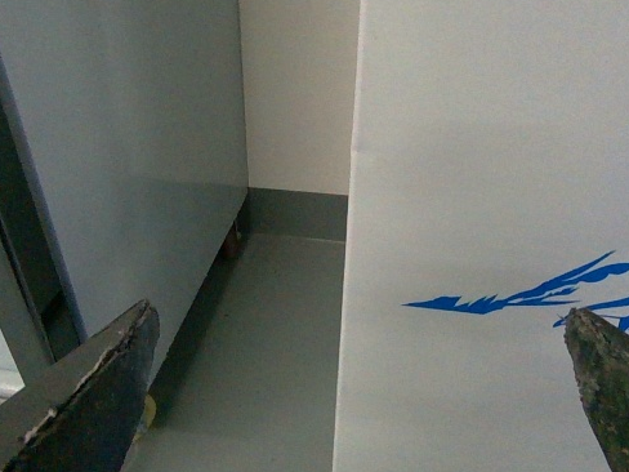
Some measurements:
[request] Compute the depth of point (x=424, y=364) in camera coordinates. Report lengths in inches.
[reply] 12.4 inches.
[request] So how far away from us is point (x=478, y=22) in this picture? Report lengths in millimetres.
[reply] 198 millimetres.
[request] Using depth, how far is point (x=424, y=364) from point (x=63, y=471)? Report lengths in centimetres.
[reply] 26.8 centimetres.
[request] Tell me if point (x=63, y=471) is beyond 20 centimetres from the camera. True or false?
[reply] False.
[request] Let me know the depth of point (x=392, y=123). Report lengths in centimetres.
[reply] 22.8 centimetres.
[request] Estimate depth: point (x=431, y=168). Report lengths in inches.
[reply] 9.4 inches.
